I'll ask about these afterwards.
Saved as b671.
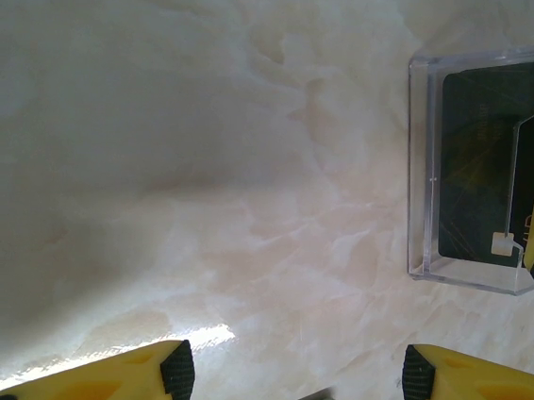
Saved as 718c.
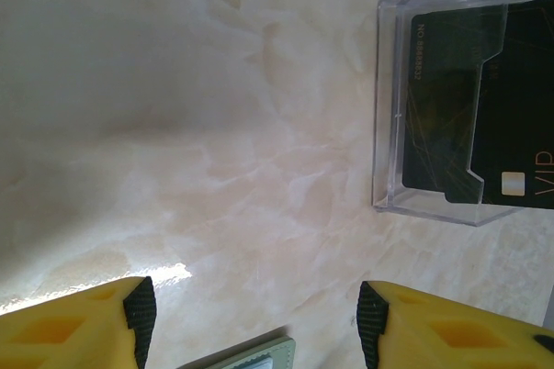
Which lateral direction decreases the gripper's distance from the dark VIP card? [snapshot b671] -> right
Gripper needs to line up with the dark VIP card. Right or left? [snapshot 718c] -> right
